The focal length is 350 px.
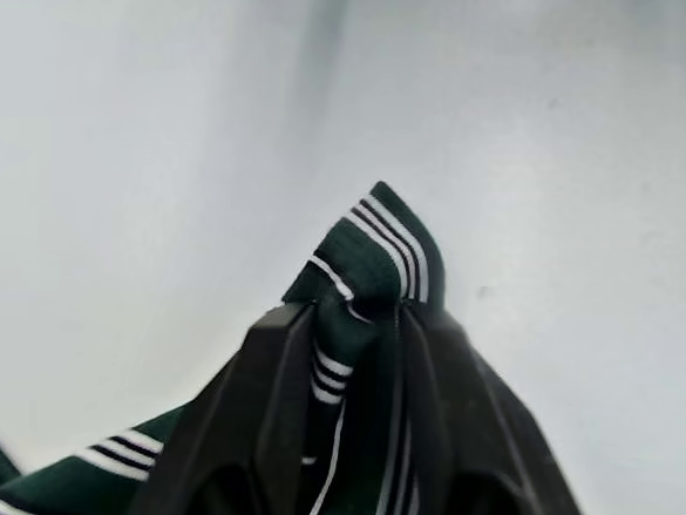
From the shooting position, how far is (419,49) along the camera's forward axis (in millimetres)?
130

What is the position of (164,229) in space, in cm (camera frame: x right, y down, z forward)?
(-6.3, -1.0, 12.8)

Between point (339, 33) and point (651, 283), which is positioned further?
point (339, 33)

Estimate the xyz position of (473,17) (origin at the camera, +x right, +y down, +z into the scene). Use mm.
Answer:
(46, -85, 130)

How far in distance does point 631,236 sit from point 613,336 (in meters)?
0.030

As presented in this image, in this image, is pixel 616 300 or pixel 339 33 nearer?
pixel 616 300

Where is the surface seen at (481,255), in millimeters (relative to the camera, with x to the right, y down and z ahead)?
(41, -1, 106)

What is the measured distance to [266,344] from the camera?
7.0 centimetres

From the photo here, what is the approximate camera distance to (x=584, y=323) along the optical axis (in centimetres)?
9.8

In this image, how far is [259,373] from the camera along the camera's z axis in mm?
64

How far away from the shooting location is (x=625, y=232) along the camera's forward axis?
103 mm

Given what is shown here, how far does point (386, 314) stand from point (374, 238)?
2.1cm

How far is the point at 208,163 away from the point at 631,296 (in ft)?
0.464

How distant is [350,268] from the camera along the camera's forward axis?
9.4 cm

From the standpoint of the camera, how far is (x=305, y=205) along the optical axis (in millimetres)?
119

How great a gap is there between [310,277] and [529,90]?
95 mm

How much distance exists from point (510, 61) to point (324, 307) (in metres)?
0.105

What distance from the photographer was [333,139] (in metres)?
0.125

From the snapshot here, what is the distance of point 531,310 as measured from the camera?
0.101 metres

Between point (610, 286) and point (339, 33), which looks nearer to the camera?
point (610, 286)

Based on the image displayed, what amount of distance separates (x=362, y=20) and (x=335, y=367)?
0.126 meters
